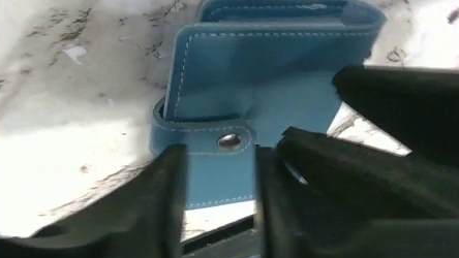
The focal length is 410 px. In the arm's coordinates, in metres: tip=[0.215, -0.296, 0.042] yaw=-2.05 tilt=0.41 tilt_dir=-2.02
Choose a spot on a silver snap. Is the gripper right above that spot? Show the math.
Silver snap: pixel (230, 140)
Where the gripper would land: (212, 137)
Gap right in the picture ≈ 0.007 m
Gap up in the picture ≈ -0.005 m
Picture right, in the arm's axes = (cos(yaw), sin(yaw)) = (cos(-2.05), sin(-2.05)) = (-0.461, -0.887)
Picture up, in the arm's axes = (-sin(yaw), cos(yaw)) = (0.887, -0.461)
Move = gap right × picture right + gap up × picture up = 0.007 × (-0.461, -0.887) + (-0.005) × (0.887, -0.461) = (-0.008, -0.004) m
Goal = tip + move = (0.215, -0.296) + (-0.008, -0.004) = (0.207, -0.300) m
Length of the move = √((-0.008)² + (-0.004)²) = 0.009 m
Lined up (within 0.02 m)? 0.009 < 0.02, so yes
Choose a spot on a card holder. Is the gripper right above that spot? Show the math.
Card holder: pixel (254, 65)
Where the gripper would land: (212, 137)
Gap right in the picture ≈ 0.018 m
Gap up in the picture ≈ 0.030 m
Picture right, in the arm's axes = (cos(yaw), sin(yaw)) = (cos(-2.05), sin(-2.05)) = (-0.461, -0.887)
Picture up, in the arm's axes = (-sin(yaw), cos(yaw)) = (0.887, -0.461)
Move = gap right × picture right + gap up × picture up = 0.018 × (-0.461, -0.887) + 0.030 × (0.887, -0.461) = (0.018, -0.030) m
Goal = tip + move = (0.215, -0.296) + (0.018, -0.030) = (0.233, -0.326) m
Length of the move = √(0.018² + (-0.030)²) = 0.035 m
Lined up (within 0.02 m)? 0.035 ≥ 0.02, so no
